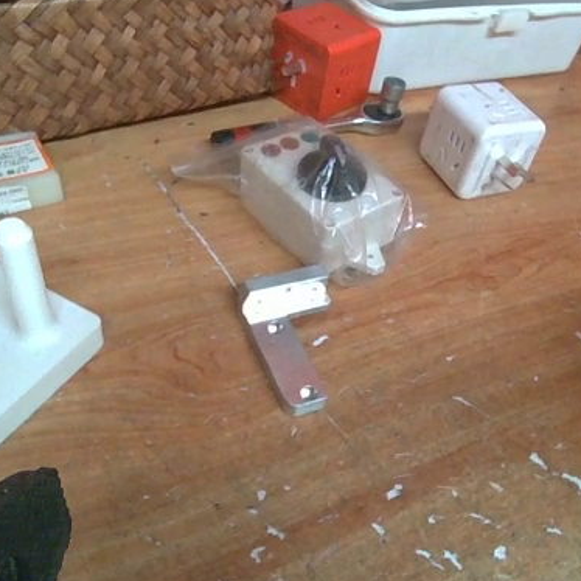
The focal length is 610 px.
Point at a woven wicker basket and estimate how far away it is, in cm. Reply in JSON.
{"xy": [52, 67], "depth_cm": 33.4}
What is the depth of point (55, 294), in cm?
27.7
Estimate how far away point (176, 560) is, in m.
0.223
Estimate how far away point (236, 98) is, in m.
0.420
